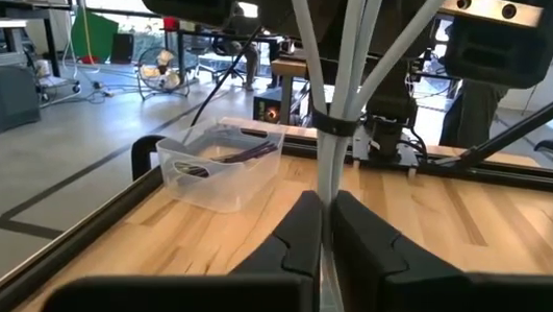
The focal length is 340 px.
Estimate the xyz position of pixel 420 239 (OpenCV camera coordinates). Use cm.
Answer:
(19.7, 11.4, 45.1)

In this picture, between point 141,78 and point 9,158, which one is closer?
point 9,158

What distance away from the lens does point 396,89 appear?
1.912 feet

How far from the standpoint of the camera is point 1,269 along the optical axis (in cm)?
152.9

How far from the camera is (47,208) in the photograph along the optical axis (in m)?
1.969

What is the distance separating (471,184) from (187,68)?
3.682 metres

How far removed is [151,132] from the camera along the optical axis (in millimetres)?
3130

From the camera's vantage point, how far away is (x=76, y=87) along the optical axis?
3851 mm

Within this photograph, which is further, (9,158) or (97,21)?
(97,21)

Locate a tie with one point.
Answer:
[332, 124]

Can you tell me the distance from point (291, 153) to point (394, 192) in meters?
0.224

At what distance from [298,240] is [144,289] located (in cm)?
4.0

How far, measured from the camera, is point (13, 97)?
298.2 cm

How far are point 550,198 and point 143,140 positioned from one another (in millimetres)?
738

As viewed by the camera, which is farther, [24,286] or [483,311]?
[24,286]

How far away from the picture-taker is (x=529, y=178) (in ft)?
2.005

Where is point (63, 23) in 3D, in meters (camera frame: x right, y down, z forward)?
(-2.438, -1.515, 3.948)

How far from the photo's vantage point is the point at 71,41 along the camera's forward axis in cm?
381.1
